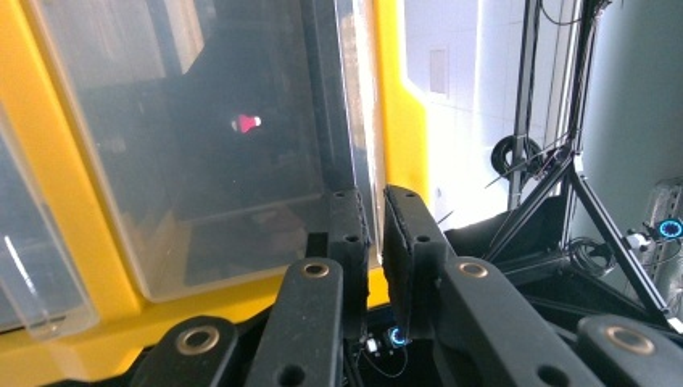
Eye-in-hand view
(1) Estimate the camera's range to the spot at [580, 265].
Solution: 1.3 m.
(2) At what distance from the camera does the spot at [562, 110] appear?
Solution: 1.2 m.
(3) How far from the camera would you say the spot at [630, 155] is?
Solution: 2.0 m.
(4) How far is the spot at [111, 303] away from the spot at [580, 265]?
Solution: 1.5 m.
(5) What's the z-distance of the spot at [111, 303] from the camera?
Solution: 0.1 m.
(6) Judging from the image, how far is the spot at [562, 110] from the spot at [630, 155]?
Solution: 1.1 m.
